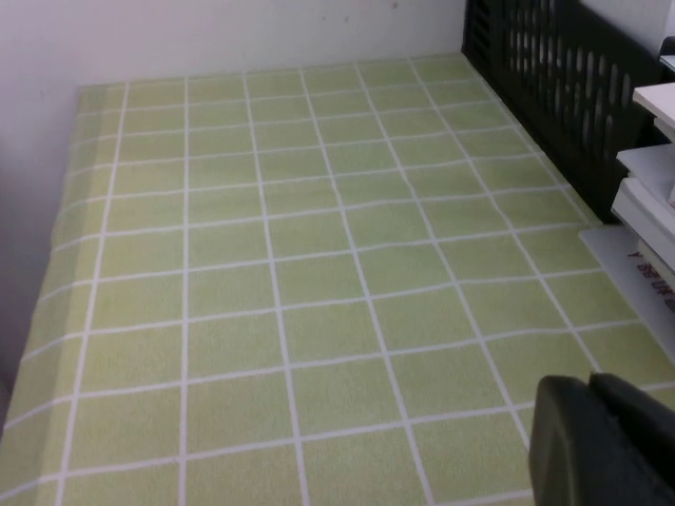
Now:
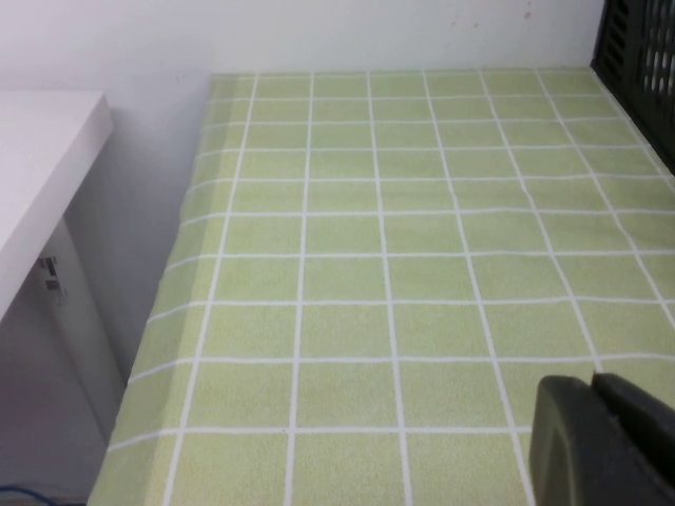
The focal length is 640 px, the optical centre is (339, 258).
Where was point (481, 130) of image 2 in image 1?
[360, 123]
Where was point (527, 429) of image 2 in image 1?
[421, 421]
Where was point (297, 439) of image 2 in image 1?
[189, 466]
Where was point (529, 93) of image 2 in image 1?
[405, 82]
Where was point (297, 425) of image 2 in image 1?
[188, 451]
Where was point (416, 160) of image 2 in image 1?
[297, 160]
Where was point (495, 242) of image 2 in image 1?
[380, 236]
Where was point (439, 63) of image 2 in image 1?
[315, 59]
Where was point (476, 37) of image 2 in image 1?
[347, 30]
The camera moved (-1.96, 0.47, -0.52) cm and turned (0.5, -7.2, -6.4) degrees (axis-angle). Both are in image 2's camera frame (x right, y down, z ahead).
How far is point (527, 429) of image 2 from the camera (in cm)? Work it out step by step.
In image 1: (421, 421)
Lens distortion: small
Corrected for the turn = (421, 421) rotated by (-0.5, 7.2, 6.4) degrees = (485, 444)
Disparity in x = 485 − 527 = -42 px
Pixels from centre = 485 − 339 = 146 px
Depth = (focal length × move right − pixels from centre × move ahead) ÷ disparity = (640 × (-1.96) − 146 × (-0.52)) ÷ (-42) = (-1254.4 − (-75.92)) ÷ (-42) = -1178.48 ÷ (-42) = 28.1 cm
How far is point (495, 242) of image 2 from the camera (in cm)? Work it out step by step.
In image 1: (380, 236)
Lens distortion: small
Corrected for the turn = (380, 236) rotated by (-0.5, 7.2, 6.4) degrees = (464, 251)
Disparity in x = 464 − 495 = -31 px
Pixels from centre = 464 − 339 = 125 px
Depth = (focal length × move right − pixels from centre × move ahead) ÷ disparity = (640 × (-1.96) − 125 × (-0.52)) ÷ (-31) = (-1254.4 − (-65)) ÷ (-31) = -1189.4 ÷ (-31) = 38.4 cm
